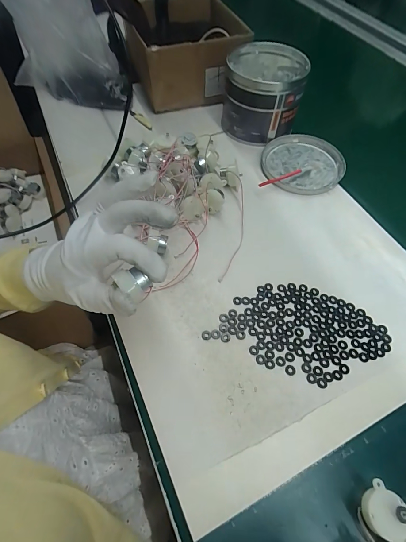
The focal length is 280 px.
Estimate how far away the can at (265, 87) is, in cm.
49.2
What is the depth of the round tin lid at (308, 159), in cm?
47.3
